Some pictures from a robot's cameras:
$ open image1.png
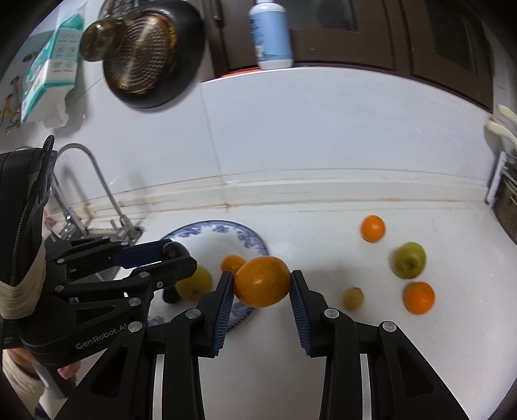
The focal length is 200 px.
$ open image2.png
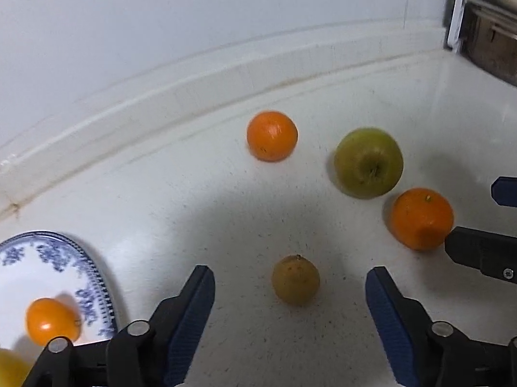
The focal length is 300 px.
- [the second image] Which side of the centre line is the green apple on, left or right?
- right
